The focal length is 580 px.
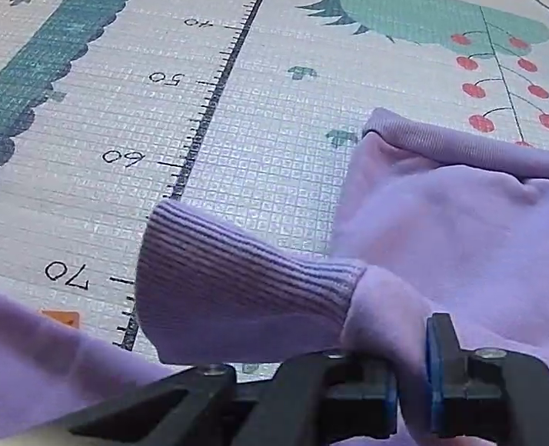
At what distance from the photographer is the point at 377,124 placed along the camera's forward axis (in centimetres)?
40.2

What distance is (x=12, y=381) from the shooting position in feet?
0.852

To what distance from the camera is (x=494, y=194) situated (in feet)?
1.247

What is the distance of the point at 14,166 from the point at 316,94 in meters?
0.247

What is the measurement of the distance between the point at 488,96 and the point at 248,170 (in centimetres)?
25.2

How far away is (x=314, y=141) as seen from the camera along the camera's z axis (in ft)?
1.388

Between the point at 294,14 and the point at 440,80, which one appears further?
the point at 294,14

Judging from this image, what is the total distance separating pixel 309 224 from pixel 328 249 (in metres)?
0.022

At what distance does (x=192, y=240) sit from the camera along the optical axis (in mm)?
146

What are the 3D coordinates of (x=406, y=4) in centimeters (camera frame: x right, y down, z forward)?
(14.5, -25.3, 61.9)

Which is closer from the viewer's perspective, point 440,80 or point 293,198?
point 293,198

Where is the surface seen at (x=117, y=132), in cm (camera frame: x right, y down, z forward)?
(-11.7, -6.4, 40.8)

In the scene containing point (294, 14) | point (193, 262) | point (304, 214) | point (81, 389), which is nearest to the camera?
point (193, 262)

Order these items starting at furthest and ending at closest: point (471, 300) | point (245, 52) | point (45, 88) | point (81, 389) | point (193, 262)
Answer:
point (245, 52) > point (45, 88) > point (471, 300) > point (81, 389) > point (193, 262)

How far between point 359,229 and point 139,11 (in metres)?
0.347

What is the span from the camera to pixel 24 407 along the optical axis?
25.2cm

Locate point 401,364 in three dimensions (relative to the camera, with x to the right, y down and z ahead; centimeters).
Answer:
(2.5, 2.8, 11.1)

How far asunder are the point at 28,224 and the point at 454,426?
1.027 ft

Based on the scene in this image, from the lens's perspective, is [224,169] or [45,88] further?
[45,88]

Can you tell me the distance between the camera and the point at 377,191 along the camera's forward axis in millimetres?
373

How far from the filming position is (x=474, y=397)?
0.296ft

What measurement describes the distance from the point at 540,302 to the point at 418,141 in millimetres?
147

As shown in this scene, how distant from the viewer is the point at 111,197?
14.34 inches
